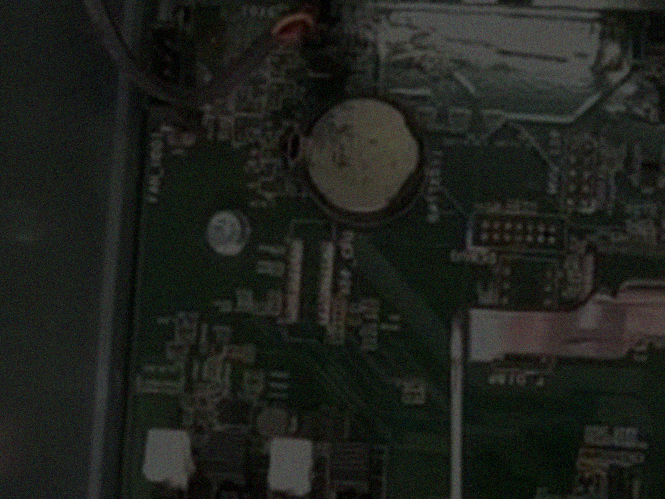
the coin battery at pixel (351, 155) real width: 2.1 centimetres
